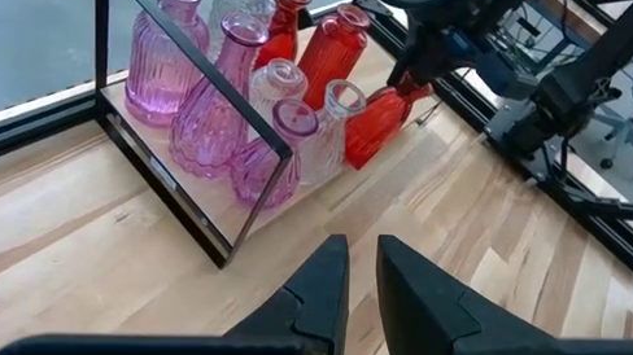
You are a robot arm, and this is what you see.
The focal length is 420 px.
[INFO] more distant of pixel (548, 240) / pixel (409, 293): pixel (548, 240)
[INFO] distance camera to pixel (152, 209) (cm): 40
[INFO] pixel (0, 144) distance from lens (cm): 37
